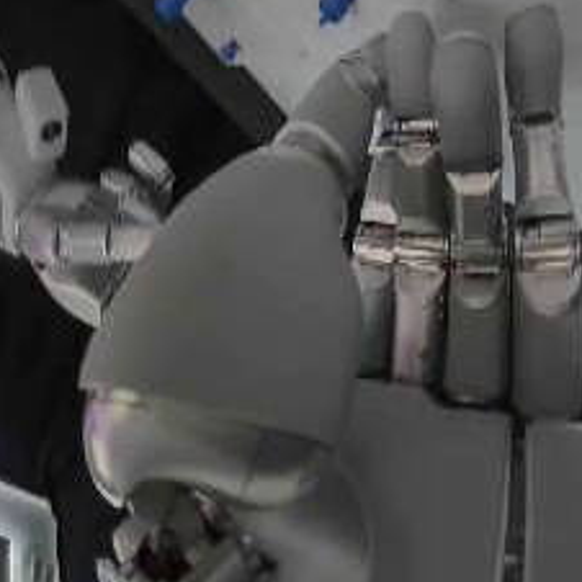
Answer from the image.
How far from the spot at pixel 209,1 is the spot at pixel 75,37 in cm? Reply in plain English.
It's about 52.4 cm.
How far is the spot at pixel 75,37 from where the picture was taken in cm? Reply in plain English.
Maybe 52.9 cm.
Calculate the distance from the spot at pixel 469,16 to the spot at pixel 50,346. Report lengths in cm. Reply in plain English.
Around 130.0 cm.
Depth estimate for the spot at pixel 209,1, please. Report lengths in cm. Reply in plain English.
About 21.7 cm from the camera.
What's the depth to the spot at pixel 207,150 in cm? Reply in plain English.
Estimated at 83.9 cm.
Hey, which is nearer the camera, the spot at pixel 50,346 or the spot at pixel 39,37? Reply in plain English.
The spot at pixel 39,37, by the look of it.
